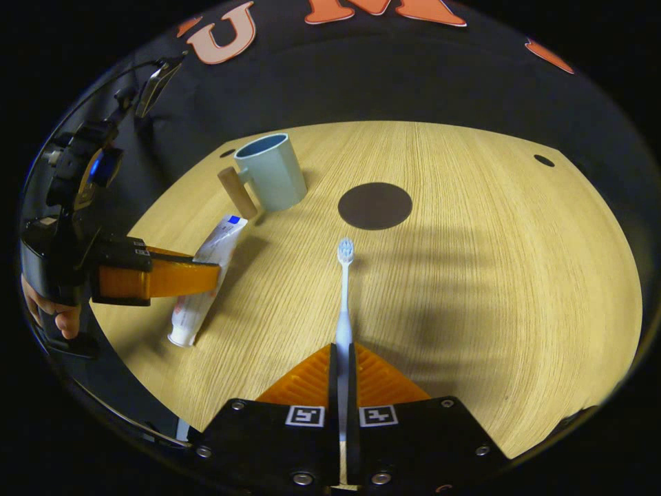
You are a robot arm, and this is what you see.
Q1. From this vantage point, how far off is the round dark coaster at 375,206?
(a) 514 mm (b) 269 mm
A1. (b)

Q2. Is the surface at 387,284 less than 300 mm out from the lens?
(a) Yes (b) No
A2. (a)

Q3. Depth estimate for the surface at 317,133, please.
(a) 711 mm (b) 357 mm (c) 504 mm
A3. (c)

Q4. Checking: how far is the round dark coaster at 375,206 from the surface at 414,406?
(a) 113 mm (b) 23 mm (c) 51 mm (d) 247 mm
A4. (d)

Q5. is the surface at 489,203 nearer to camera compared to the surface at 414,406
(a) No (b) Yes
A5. (a)

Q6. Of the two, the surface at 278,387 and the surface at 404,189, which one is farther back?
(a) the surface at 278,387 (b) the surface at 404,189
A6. (b)

